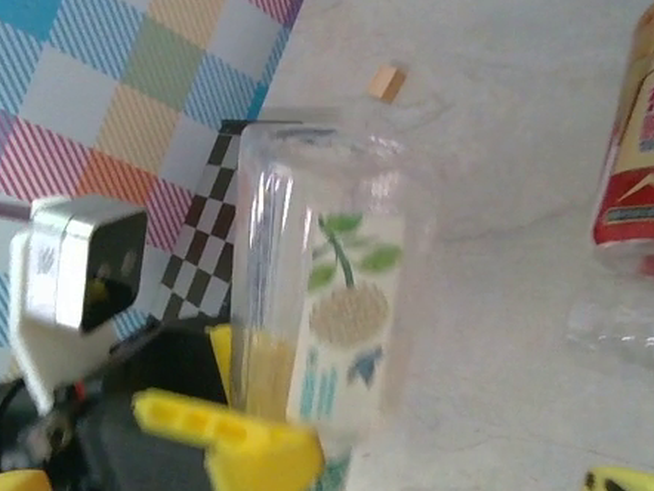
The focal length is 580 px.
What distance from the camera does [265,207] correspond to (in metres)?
0.18

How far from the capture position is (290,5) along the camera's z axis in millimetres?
821

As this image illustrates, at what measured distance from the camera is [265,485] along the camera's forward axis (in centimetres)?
17.4

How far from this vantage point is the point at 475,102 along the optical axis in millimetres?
478

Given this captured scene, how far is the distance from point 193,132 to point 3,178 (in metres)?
0.24

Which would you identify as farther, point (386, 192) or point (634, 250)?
point (634, 250)

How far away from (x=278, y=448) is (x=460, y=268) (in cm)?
28.6

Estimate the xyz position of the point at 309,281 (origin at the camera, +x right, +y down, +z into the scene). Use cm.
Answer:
(-0.5, 1.1, 17.1)

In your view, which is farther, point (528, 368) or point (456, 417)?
point (456, 417)

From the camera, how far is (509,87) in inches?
18.00

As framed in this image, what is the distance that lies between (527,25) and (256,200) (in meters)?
0.37

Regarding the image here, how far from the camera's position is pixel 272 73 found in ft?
2.70

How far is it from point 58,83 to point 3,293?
0.25m

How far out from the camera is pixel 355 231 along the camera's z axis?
0.545 feet

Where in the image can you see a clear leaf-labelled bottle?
[335, 324]

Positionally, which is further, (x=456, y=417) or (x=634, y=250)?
(x=456, y=417)

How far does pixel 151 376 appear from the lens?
9.36 inches

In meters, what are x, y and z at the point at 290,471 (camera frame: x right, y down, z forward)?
(-0.011, 0.071, 0.178)
